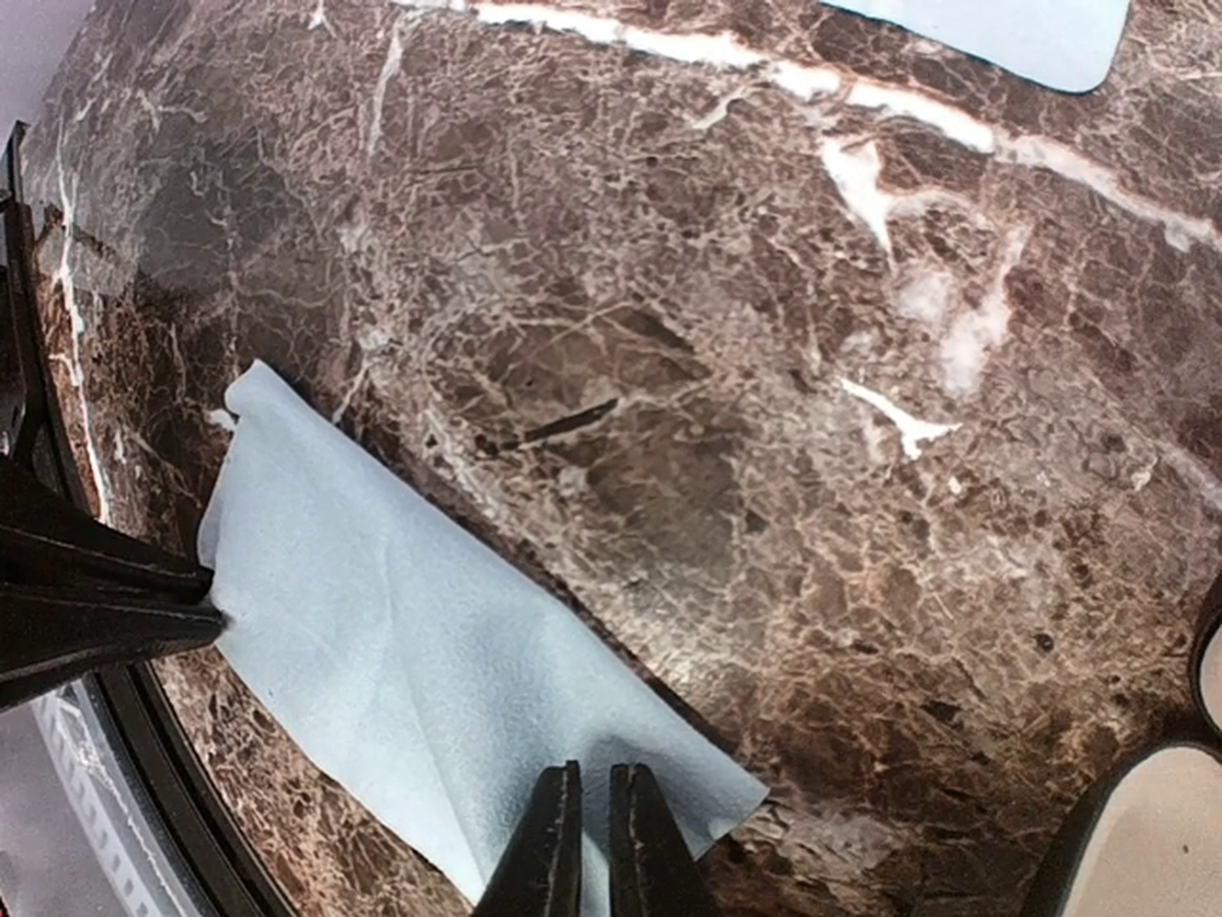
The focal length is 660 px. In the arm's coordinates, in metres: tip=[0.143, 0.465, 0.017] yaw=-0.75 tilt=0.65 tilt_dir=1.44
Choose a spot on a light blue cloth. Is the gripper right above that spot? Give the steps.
Light blue cloth: at (417, 667)
Spot straight below the gripper: (602, 785)
Gap right in the picture ≈ -0.034 m
Gap up in the picture ≈ 0.016 m
Picture right, in the arm's axes = (cos(yaw), sin(yaw)) = (cos(-0.75), sin(-0.75)) = (0.732, -0.682)
Picture up, in the arm's axes = (-sin(yaw), cos(yaw)) = (0.682, 0.732)
Move = gap right * picture right + gap up * picture up = -0.034 * (0.732, -0.682) + 0.016 * (0.682, 0.732) = (-0.014, 0.035) m
Target = tip + move = (0.143, 0.465) + (-0.014, 0.035) = (0.129, 0.500) m
Length of the move = sqrt((-0.014)^2 + 0.035^2) = 0.038 m
Lined up (within 0.02 m)? 0.038 >= 0.02, so no
